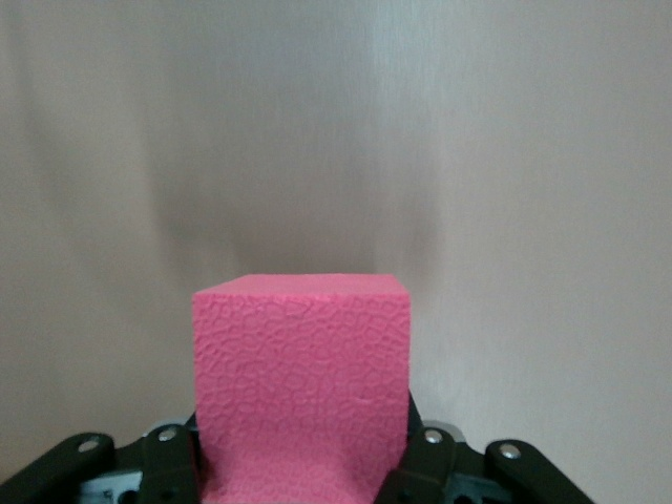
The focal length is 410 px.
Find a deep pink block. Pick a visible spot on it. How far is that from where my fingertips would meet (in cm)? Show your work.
Where the fingertips would meet: at (313, 410), depth: about 16.4 cm
Deep pink block: at (301, 356), depth: about 10.4 cm
Ahead = object depth - fingertip depth = 10.4 - 16.4 = -6.0 cm
Right of the fingertips: about 0.1 cm
Down from the fingertips: about -3.7 cm
Straight-line distance = sqrt(ahead^2 + right^2 + down^2) = sqrt((-6.0)^2 + 0.1^2 + (-3.7)^2) = 7.0 cm
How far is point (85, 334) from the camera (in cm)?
22.9
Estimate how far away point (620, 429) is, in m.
0.207
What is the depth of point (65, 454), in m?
0.102
